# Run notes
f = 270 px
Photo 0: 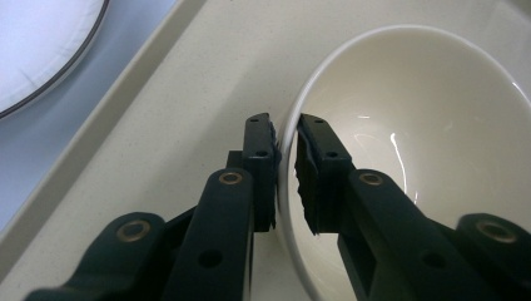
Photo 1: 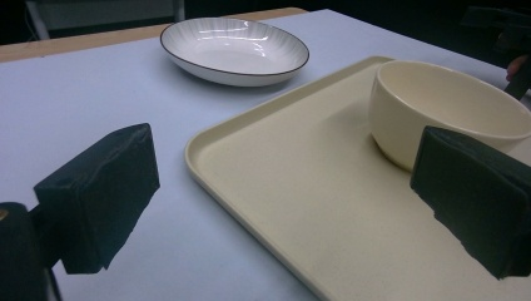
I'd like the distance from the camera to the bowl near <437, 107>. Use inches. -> 10.9
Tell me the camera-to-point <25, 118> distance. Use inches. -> 8.7
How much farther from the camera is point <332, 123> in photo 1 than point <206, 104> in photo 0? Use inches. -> 5.2
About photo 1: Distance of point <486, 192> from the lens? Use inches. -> 2.5
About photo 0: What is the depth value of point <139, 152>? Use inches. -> 5.5
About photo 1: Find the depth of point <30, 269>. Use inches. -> 1.8
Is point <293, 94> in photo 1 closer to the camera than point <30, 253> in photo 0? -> No
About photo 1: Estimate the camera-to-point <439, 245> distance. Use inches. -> 7.3
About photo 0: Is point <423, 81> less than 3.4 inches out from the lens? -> No
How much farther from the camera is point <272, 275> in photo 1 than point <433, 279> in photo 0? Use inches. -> 4.3
